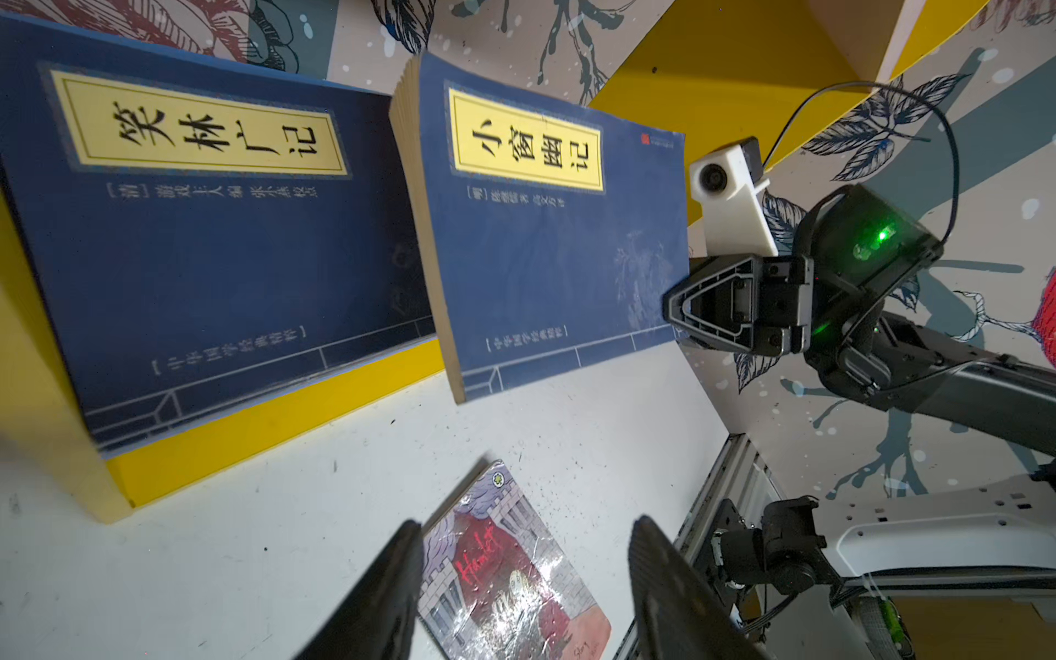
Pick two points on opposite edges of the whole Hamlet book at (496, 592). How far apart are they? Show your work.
Real size ≈ 13.5 cm
Edges: (432, 635), (561, 550)
Apparent size = √((561 − 432)² + (635 − 550)²) = 154 px
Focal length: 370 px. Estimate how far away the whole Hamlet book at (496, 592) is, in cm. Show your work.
Distance from the camera = focal length × real size / apparent size = 370 × 13.5 / 154 = 32.4 cm
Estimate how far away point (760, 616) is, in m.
0.520
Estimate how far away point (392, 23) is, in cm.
47.8
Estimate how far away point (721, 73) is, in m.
0.390
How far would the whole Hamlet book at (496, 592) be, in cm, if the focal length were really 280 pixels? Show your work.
Distance from the camera = focal length × real size / apparent size = 280 × 13.5 / 154 = 24.5 cm
